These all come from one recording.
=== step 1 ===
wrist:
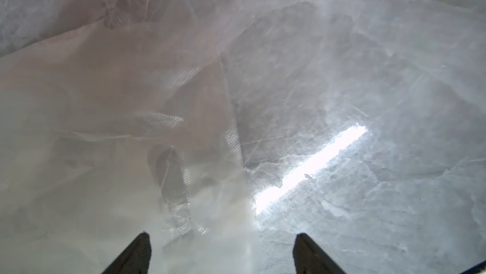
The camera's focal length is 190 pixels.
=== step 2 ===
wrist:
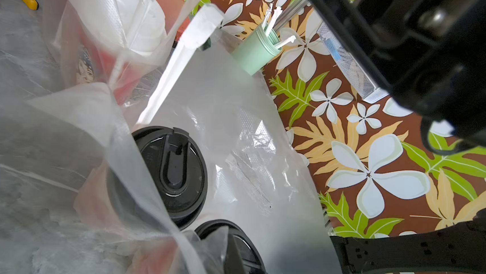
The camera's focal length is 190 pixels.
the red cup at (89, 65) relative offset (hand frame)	5.8 inches to the left, 2.3 inches up, 6.3 inches forward.
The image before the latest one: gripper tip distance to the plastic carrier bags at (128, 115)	4.9 inches.
